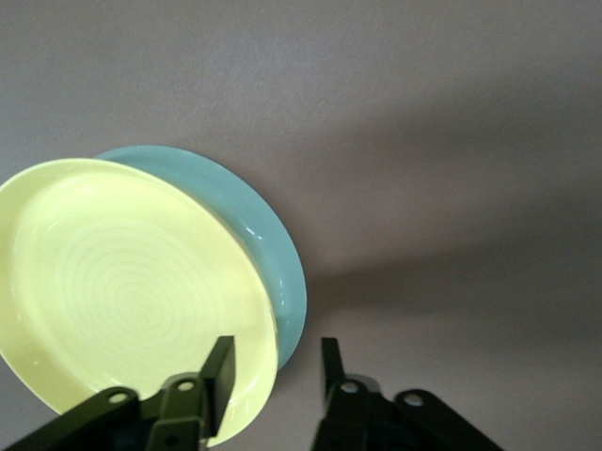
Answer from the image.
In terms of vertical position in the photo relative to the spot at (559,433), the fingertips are further up.
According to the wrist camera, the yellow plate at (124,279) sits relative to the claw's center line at 20mm up.
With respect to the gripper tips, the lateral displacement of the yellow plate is 99mm to the left.
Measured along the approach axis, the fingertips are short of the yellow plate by 64mm.
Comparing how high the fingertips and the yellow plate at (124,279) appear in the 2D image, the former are lower.
